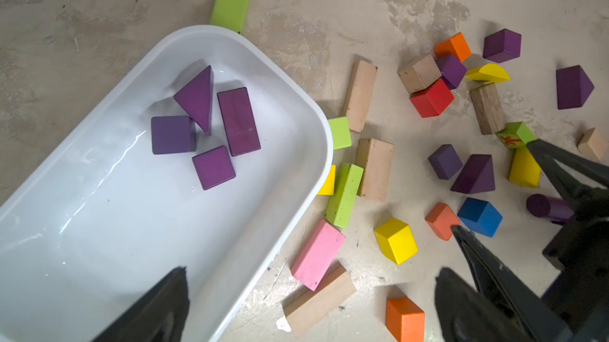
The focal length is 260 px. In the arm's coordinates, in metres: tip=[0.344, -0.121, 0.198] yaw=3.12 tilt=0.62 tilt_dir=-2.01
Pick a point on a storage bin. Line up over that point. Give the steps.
Storage bin: pixel (95, 228)
Spot straight below the gripper: (265, 202)
Error right in the image ≈ -0.144 m
Error up in the image ≈ -0.014 m
Image right, in the arm's axes = (cos(yaw), sin(yaw)) = (cos(3.12), sin(3.12)) = (-1.000, 0.022)
Image up, in the arm's axes = (-sin(yaw), cos(yaw)) = (-0.022, -1.000)
Move = error right * image right + error up * image up = -0.144 * (-1.000, 0.022) + (-0.014) * (-0.022, -1.000) = (0.144, 0.011) m
Goal = tip + move = (0.344, -0.121) + (0.144, 0.011) = (0.488, -0.110) m
Distance to move = sqrt(0.144^2 + 0.011^2) = 0.144 m
Lined up to begin with (within 0.02 m)? 0.144 >= 0.02, so no
